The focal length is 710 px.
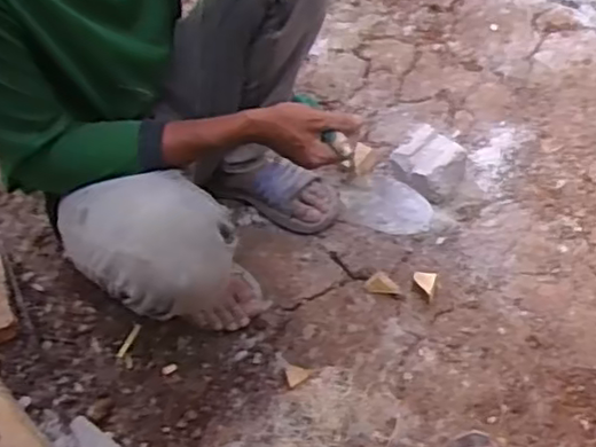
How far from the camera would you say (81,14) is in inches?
37.38

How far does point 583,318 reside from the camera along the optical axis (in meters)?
1.00

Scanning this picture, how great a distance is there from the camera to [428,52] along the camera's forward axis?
1.45 metres

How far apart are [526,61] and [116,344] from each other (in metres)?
0.90

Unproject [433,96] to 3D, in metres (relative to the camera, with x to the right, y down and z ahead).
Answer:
(0.269, -0.250, 1.382)

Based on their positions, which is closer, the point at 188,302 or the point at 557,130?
the point at 188,302

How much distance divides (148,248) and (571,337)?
60.1 cm

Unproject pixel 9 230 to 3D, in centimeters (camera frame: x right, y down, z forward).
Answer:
(-51.3, 1.2, 141.8)

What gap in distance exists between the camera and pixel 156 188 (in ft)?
2.79

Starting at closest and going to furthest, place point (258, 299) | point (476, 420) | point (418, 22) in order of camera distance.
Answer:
point (476, 420)
point (258, 299)
point (418, 22)

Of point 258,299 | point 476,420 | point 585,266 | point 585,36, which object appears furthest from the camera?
point 585,36

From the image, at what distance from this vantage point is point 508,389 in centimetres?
97.2

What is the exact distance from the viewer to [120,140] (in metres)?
1.03

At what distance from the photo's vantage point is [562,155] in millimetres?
1227

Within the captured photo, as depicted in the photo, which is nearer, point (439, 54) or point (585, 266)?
point (585, 266)

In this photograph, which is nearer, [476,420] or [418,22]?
[476,420]

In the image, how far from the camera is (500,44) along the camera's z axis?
1.40m

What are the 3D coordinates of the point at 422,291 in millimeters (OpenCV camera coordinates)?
(198, 108, 1116)

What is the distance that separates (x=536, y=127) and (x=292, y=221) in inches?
19.06

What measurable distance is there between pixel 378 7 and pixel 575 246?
776mm

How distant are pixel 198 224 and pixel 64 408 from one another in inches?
20.12

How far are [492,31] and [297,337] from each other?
0.76 meters

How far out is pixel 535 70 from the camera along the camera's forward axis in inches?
52.29
